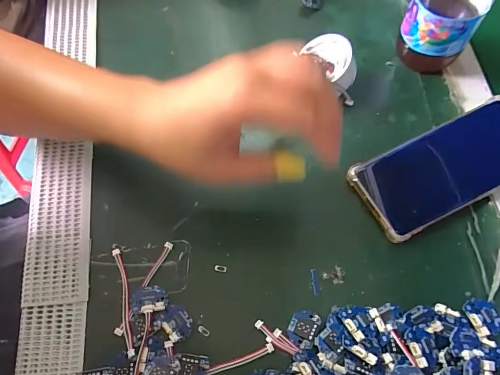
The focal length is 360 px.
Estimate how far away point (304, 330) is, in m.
0.278
